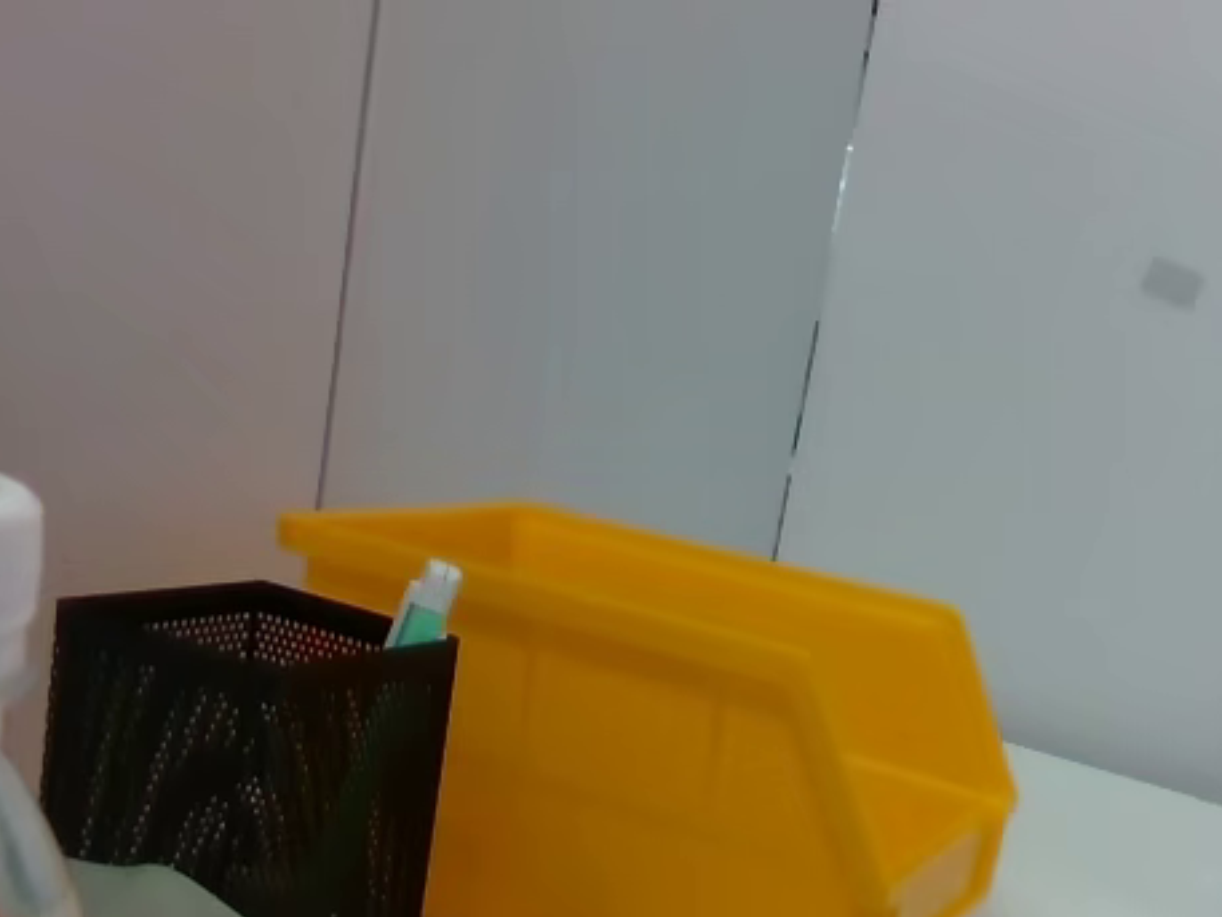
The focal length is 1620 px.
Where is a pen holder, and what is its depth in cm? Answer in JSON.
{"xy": [241, 741], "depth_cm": 38.4}
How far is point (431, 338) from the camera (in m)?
0.660
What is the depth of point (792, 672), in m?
0.444
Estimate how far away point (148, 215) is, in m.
0.521
